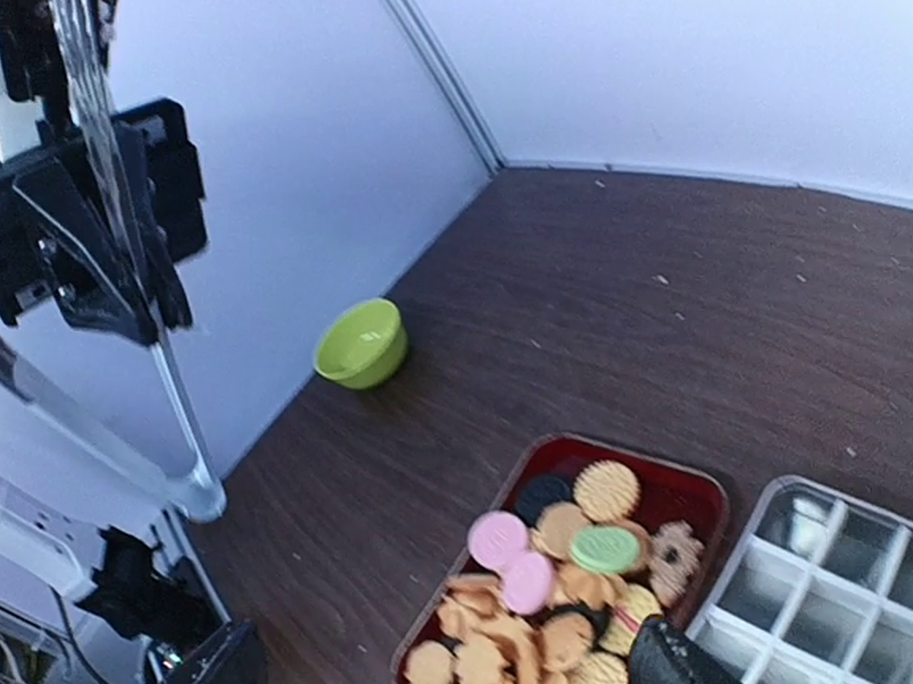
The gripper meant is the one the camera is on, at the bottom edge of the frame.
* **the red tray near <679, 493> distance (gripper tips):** 0.311 metres
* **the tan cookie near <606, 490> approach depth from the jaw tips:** 0.241 metres
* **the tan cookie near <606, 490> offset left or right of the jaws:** 0.122 metres to the right
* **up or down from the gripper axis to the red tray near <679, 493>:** down
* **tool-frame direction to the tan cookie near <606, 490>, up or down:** down
